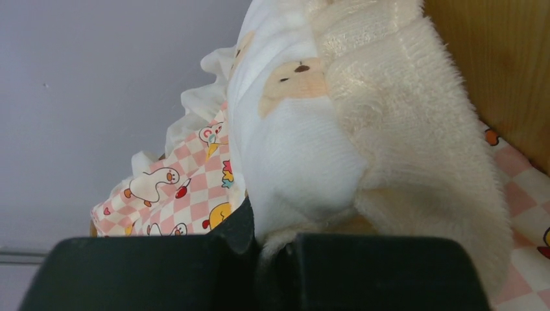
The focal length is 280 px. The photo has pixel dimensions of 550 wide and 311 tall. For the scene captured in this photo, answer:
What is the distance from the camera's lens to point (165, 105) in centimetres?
49.6

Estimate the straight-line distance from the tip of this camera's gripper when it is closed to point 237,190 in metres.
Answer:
0.085

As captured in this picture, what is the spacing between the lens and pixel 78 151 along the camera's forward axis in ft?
1.676

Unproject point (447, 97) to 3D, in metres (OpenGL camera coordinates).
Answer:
(0.044, 0.015, -0.071)

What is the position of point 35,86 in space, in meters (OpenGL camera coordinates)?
(-0.350, 0.104, -0.405)

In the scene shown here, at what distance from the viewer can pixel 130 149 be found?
546mm

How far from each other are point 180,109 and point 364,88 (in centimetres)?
47.8

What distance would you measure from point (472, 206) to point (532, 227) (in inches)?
3.65

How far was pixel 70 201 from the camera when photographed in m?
0.601

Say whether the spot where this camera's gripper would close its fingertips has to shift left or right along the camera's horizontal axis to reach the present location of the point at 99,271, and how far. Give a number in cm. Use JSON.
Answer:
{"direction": "left", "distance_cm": 1.8}

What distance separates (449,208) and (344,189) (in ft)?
0.086

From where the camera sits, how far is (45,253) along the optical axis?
2.285ft

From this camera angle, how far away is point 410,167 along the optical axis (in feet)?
0.226

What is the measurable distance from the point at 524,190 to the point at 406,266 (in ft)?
0.497

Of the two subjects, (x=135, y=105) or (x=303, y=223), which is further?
(x=135, y=105)

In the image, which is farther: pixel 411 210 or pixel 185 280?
pixel 411 210

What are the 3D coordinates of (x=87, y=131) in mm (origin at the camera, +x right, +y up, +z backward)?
(-328, 45, -486)

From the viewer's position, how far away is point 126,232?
1.030 feet

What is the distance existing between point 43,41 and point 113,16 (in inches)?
3.88

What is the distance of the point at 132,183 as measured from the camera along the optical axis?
12.19 inches

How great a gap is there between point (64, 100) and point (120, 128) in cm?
9.3

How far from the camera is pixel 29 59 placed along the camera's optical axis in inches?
14.85

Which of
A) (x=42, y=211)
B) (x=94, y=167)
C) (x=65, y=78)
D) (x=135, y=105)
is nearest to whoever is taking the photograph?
(x=65, y=78)

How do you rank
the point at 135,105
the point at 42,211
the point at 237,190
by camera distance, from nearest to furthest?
the point at 237,190, the point at 135,105, the point at 42,211

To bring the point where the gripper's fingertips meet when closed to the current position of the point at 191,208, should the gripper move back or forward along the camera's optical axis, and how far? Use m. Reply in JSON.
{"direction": "forward", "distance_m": 0.082}

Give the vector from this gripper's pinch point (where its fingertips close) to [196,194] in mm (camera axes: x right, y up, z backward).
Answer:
(-66, -14, -93)

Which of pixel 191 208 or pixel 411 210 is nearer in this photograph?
pixel 411 210
